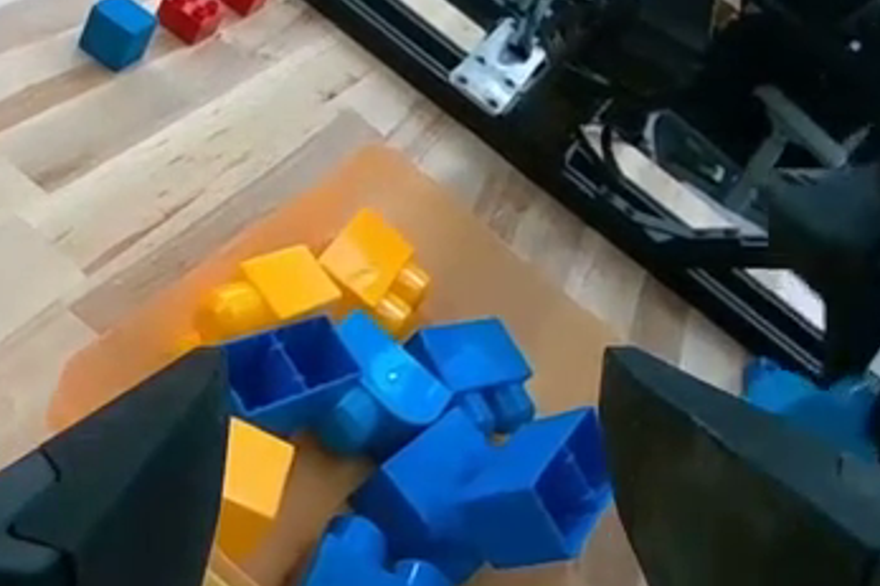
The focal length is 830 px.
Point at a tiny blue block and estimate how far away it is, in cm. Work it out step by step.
Pixel: (120, 26)
Opposite edges: (99, 58), (136, 3)
Span in pixels = sqrt((136 - 99)^2 + (58 - 3)^2) = 66 px
Real span ≈ 3.9 cm
Depth = focal length * real span / span in pixels = 830 * 3.9 / 66 = 49.0 cm
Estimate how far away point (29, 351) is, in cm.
34.4
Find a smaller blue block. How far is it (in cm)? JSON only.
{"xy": [536, 501], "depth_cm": 29.9}
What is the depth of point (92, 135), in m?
0.45
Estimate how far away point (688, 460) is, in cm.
8.3
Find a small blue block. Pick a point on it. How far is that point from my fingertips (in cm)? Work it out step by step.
Where the fingertips would meet: pixel (423, 390), depth ≈ 11.0 cm
Small blue block: pixel (389, 407), depth ≈ 37.5 cm
Ahead = object depth - fingertip depth = 37.5 - 11.0 = 26.5 cm
Right of the fingertips ≈ 0.9 cm
Down from the fingertips ≈ 5.4 cm
Total distance = sqrt(ahead^2 + right^2 + down^2) = sqrt(26.5^2 + 0.9^2 + 5.4^2) = 27.1 cm
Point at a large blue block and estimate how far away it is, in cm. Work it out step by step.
Pixel: (295, 374)
Opposite edges: (278, 330), (306, 427)
Span in pixels = sqrt((306 - 278)^2 + (427 - 330)^2) = 101 px
Real span ≈ 4.3 cm
Depth = focal length * real span / span in pixels = 830 * 4.3 / 101 = 35.3 cm
